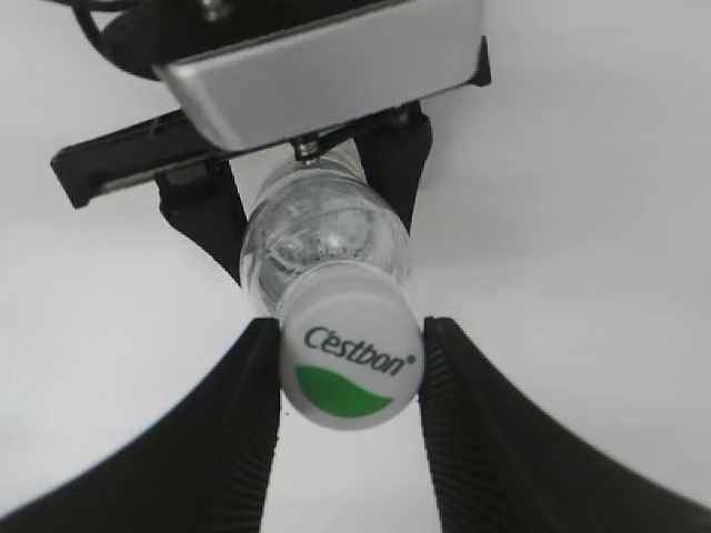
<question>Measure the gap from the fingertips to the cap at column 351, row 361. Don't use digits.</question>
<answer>Eleven millimetres.</answer>
